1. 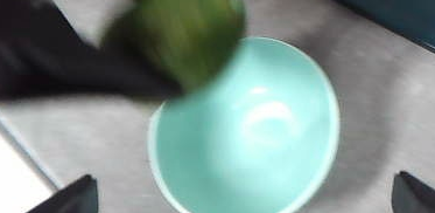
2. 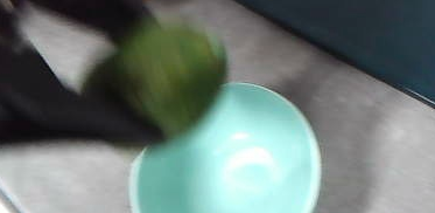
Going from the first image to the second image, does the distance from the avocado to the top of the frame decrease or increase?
increase

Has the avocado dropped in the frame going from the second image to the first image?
no

